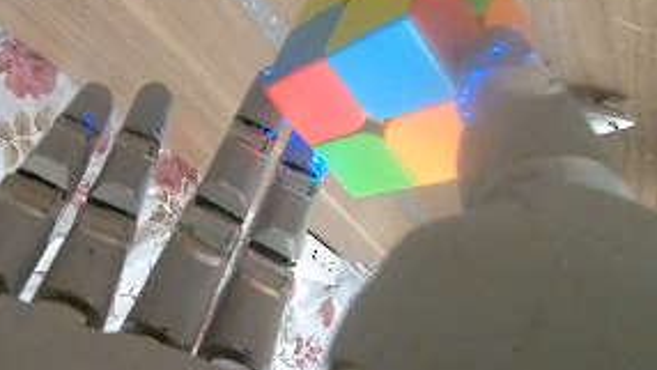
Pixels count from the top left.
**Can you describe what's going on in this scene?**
A dark grey robotic hand is reaching toward a colourful puzzle cube, with its thumb and a fingertip close to the cube. Below is a light wood-grain surface, with white material patterned with reddish flowers showing between and beside the fingers.

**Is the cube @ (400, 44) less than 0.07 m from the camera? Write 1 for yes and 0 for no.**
0

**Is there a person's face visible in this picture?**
No, there isn't.

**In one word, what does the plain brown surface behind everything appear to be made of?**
Wood

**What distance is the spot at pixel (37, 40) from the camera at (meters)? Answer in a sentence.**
Seen from the camera, the spot at pixel (37, 40) lies at a depth of 0.422 m.

